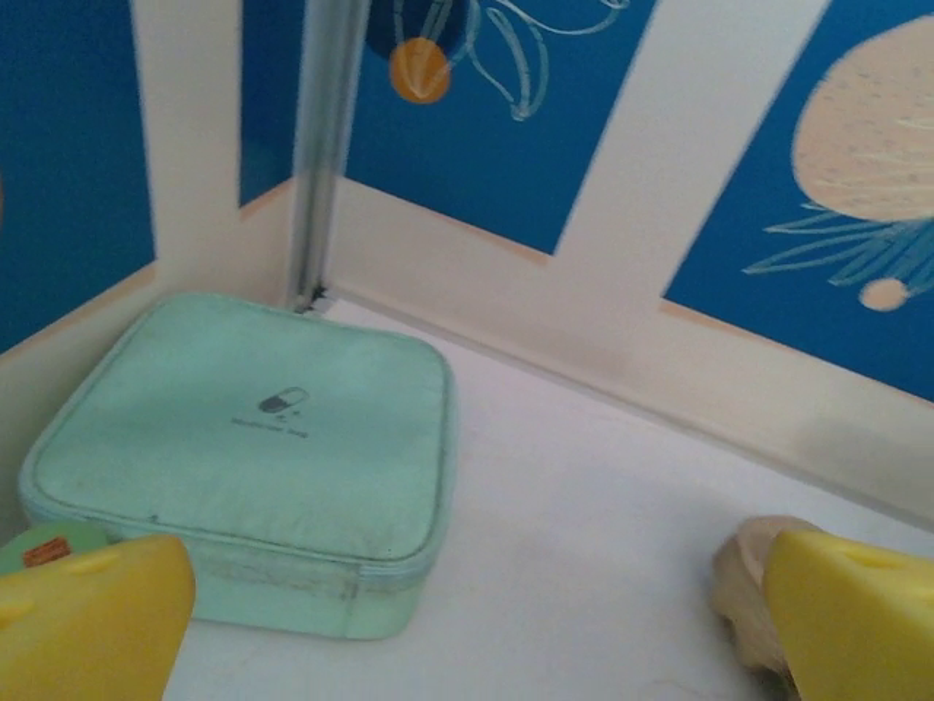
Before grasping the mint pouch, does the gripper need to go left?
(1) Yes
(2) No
1
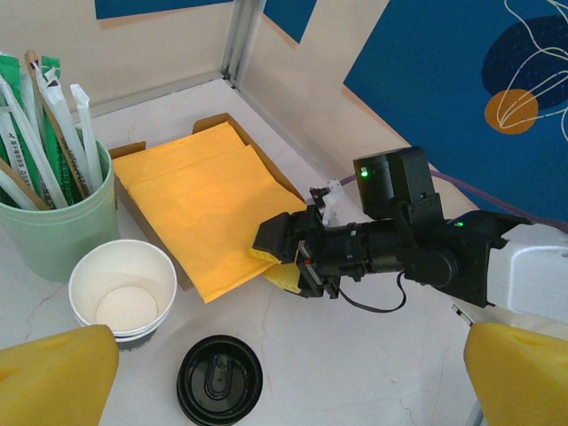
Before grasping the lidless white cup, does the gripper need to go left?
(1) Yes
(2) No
1
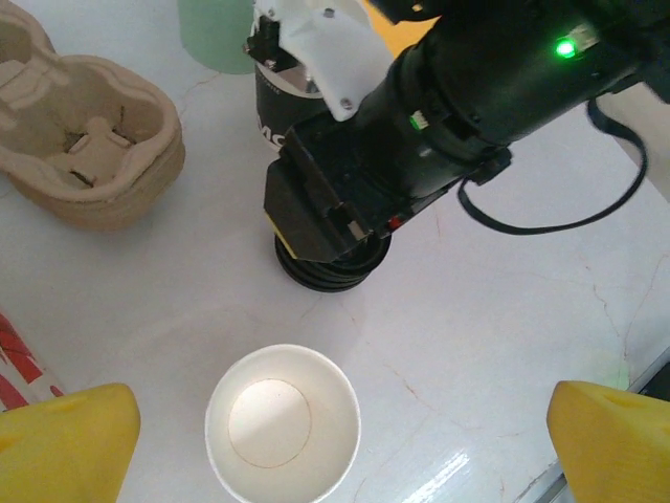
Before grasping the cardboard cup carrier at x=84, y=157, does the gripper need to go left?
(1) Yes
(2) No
1
